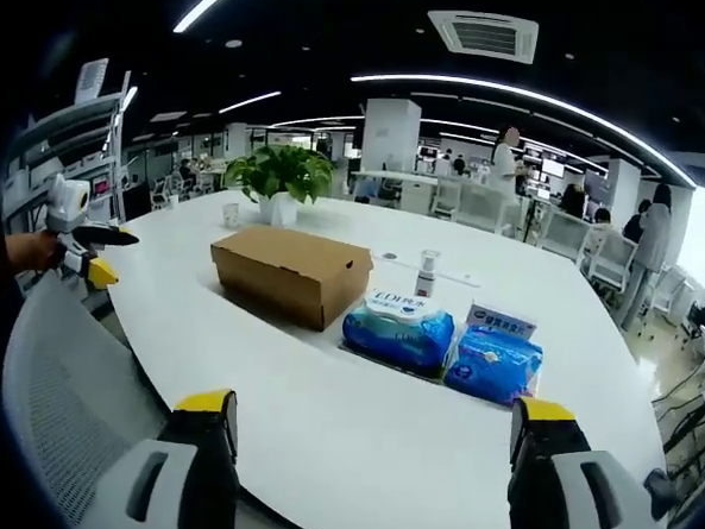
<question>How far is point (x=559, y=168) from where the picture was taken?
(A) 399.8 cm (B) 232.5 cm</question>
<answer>(B)</answer>
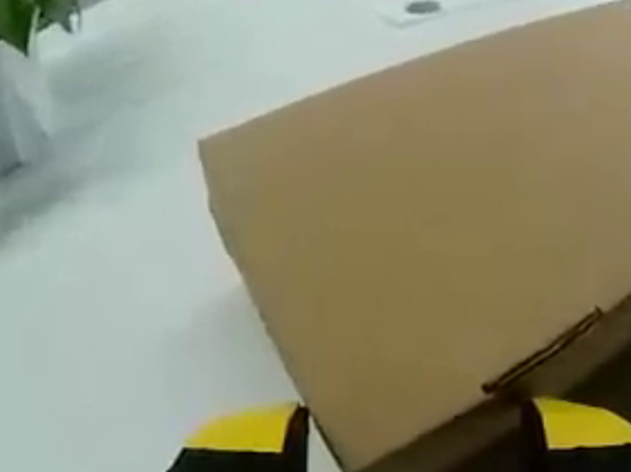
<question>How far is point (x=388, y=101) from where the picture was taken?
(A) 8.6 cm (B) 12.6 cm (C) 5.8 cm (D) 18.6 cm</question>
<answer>(D)</answer>
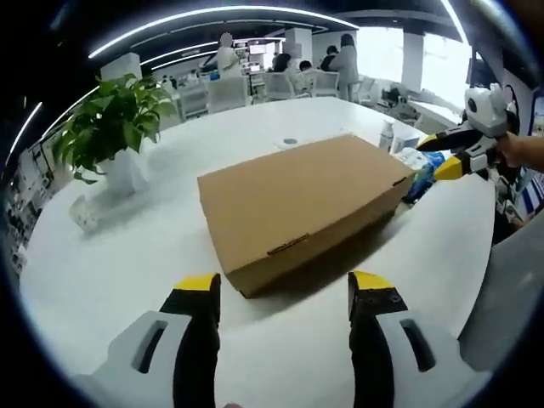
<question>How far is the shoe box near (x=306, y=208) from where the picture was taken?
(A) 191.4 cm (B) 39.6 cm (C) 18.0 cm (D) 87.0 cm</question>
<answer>(C)</answer>
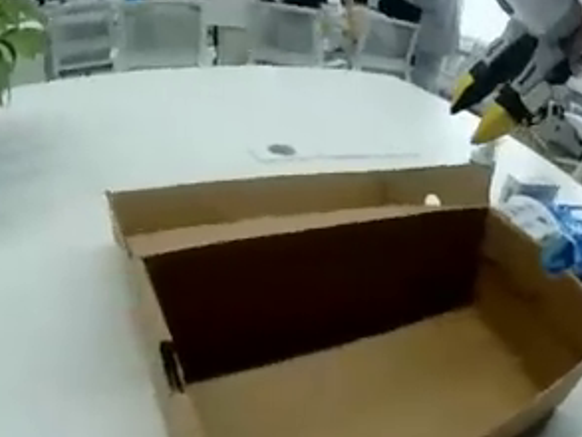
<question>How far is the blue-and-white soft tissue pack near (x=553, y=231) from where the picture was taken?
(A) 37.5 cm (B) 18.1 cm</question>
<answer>(A)</answer>
